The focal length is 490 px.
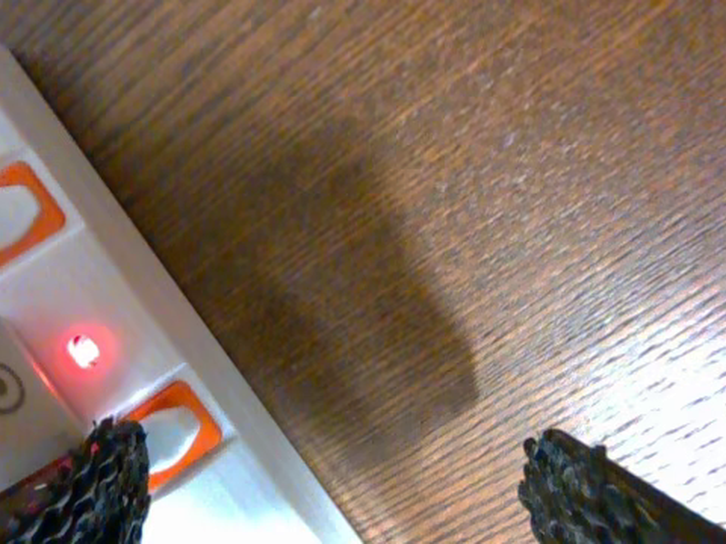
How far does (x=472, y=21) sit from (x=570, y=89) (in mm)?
26

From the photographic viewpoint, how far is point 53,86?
0.379 feet

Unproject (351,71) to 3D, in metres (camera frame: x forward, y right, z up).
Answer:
(0.110, -0.003, 0.045)

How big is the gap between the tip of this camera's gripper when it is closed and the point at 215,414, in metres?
0.028

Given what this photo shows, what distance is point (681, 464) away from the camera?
0.116 m

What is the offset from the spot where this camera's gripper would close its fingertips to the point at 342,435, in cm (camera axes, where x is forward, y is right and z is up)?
(2.8, -0.1, -0.6)

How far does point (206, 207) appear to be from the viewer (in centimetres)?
11.7

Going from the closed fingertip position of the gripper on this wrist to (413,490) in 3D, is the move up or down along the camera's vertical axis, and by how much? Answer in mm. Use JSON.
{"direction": "down", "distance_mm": 20}

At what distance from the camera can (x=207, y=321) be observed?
121mm

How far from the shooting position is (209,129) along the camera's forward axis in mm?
114

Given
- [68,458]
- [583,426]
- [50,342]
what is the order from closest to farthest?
[68,458]
[50,342]
[583,426]

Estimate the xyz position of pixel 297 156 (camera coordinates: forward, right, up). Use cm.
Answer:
(11.3, -1.5, 2.7)

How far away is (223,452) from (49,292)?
4.8 centimetres

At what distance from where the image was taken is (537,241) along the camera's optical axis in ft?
0.366

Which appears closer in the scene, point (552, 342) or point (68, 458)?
point (68, 458)

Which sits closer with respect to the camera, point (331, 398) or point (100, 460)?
point (100, 460)

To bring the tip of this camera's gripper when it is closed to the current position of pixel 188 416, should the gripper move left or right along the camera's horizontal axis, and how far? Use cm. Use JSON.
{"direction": "left", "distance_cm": 3.2}

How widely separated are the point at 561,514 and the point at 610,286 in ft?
0.168

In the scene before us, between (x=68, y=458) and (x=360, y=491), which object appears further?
(x=360, y=491)

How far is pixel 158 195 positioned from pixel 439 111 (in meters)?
0.069

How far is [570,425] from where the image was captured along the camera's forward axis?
4.61 inches

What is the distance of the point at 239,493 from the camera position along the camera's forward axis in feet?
0.332

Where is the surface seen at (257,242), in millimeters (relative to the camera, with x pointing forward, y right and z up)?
(117, -25, 7)

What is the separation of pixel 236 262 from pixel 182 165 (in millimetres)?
27

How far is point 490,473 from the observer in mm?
121

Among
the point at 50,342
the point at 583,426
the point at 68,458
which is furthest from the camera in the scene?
the point at 583,426
